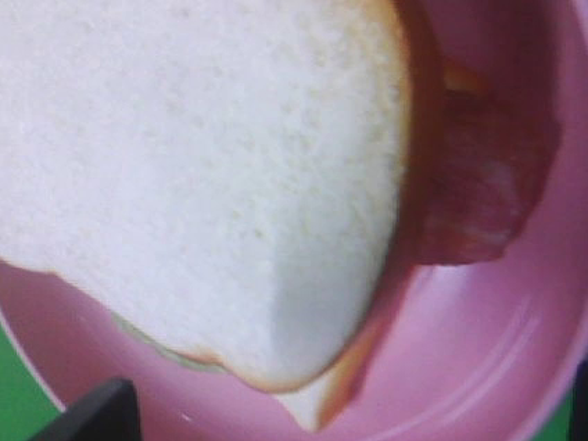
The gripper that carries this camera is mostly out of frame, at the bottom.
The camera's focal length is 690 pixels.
From the tips of the fingers, how far forward along the approach axis is the bread slice at pixel (200, 114)? Round it. Answer: 0.05 m
Given the gripper's current pointing direction, how far ahead of the fingertips is the pink plate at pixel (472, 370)? Round it. Answer: 0.06 m
is the gripper right of the pink plate Answer: nope
can u tell if the bread slice at pixel (200, 114) is left or right of gripper Answer: left
